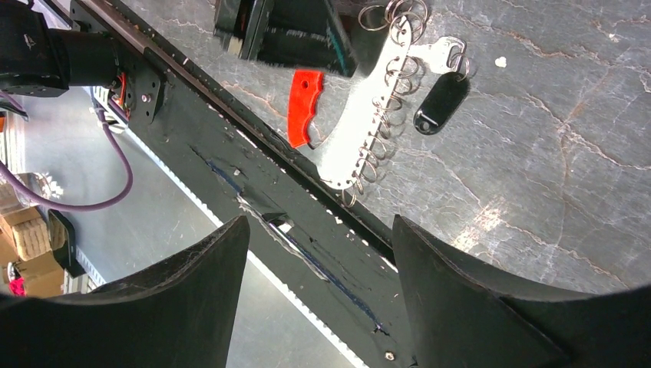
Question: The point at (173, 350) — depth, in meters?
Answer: 0.075 m.

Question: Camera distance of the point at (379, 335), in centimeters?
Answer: Depth: 31.6 cm.

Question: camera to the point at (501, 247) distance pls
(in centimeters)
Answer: I'd estimate 24.3 cm.

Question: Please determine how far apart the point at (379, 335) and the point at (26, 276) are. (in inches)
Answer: About 115.4 in apart.

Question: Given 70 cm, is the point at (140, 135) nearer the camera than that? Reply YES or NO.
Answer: YES

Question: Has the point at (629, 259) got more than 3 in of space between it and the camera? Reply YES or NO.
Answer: YES

